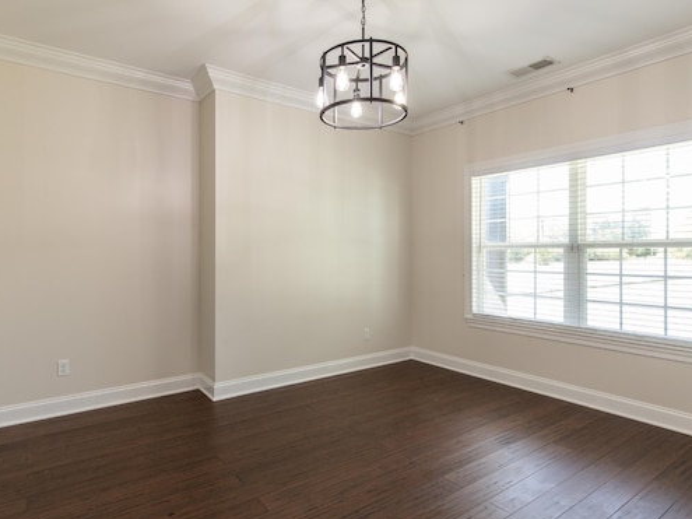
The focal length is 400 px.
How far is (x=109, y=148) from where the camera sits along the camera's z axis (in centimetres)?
323

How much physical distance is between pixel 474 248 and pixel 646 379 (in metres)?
1.82

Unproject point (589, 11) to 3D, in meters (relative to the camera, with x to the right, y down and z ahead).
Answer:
(1.60, -1.65, 2.83)

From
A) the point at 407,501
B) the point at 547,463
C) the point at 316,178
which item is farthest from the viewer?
the point at 316,178

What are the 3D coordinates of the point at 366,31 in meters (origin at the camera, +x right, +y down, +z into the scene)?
(0.14, -1.66, 2.94)

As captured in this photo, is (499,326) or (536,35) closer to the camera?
(536,35)

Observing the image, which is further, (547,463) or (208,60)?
(208,60)

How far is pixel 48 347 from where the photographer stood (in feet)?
9.75

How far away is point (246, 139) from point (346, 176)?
4.07 ft

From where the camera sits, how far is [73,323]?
121 inches

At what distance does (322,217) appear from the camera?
4274 mm

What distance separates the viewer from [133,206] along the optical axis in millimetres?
3356

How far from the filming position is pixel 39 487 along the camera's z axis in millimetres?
2114

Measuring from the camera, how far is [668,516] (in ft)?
7.30

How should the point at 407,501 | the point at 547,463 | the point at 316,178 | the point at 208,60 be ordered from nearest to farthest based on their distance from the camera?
the point at 407,501, the point at 547,463, the point at 208,60, the point at 316,178

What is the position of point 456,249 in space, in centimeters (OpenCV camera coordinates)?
(122, -11, 469)

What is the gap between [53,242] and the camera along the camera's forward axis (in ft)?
9.78

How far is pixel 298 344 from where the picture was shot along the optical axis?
4.08 meters

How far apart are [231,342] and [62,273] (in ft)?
4.91

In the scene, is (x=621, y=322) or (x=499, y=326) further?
(x=499, y=326)

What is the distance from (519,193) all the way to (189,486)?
12.4 feet

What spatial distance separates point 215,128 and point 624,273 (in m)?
3.63

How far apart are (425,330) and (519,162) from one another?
2.15 m
